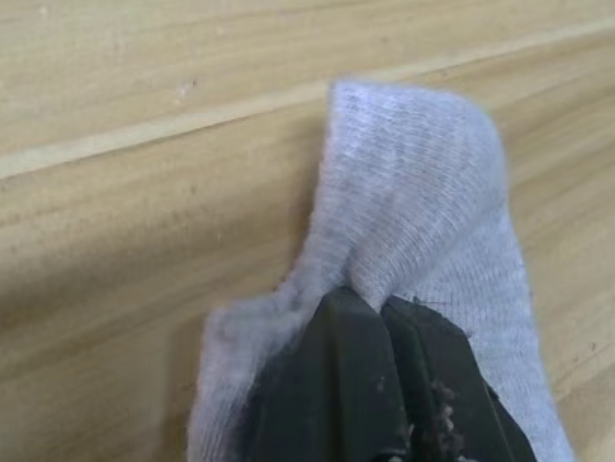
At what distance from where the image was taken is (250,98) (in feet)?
0.401

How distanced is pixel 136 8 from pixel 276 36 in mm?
29

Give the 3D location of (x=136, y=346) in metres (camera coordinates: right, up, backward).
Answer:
(-0.028, -0.019, -0.097)

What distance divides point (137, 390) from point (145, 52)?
2.51 inches

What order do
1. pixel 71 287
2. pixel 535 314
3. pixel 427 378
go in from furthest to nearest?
pixel 535 314 > pixel 71 287 > pixel 427 378

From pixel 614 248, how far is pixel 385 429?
0.380ft

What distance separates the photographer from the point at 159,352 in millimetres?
98

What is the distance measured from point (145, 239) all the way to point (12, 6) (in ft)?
0.158

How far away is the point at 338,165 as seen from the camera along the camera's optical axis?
0.336ft

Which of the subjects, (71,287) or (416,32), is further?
(416,32)

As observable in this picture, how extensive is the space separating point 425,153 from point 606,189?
7.8 centimetres

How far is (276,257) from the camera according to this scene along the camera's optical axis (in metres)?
0.111

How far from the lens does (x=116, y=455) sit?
91 millimetres

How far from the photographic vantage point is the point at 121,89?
0.113 metres

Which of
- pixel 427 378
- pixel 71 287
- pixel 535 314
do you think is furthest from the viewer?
pixel 535 314

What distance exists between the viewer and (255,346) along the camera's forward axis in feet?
0.285

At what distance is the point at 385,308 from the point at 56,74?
7.1cm

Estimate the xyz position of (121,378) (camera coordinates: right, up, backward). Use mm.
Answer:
(-30, -24, -95)

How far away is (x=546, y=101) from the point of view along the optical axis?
0.530 feet

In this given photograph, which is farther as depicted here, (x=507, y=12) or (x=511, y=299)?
(x=507, y=12)

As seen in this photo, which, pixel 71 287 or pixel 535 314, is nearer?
pixel 71 287

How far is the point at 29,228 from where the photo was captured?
98 mm

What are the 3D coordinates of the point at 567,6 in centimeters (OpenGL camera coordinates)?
(7.5, 6.4, -17.3)
